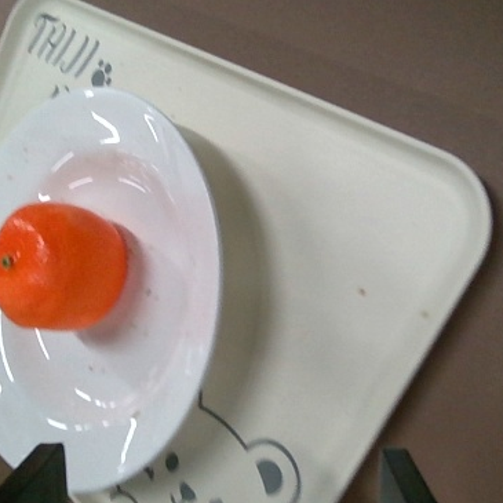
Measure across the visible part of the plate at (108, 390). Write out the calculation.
True size ≈ 22.1 cm
Edge pixels: (86, 90), (86, 491)
Apparent size = 491 - 90 = 401 px
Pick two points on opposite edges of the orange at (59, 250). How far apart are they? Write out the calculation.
True size ≈ 6.5 cm
Edge pixels: (53, 328), (63, 204)
Apparent size = √((63 - 53)² + (328 - 204)²) = 124 px
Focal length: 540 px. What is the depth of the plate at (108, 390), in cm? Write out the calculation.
Depth = focal length × true size / apparent size = 540 × 22.1 / 401 = 29.8 cm
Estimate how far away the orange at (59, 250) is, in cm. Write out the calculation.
Depth = focal length × true size / apparent size = 540 × 6.5 / 124 = 28.3 cm
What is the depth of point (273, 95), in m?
0.272
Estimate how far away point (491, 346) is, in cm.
20.8
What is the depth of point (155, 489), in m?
0.291
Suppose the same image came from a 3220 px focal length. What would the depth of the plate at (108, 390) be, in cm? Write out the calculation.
Depth = focal length × true size / apparent size = 3220 × 22.1 / 401 = 177.5 cm
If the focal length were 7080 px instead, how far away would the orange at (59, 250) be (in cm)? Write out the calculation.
Depth = focal length × true size / apparent size = 7080 × 6.5 / 124 = 371.1 cm
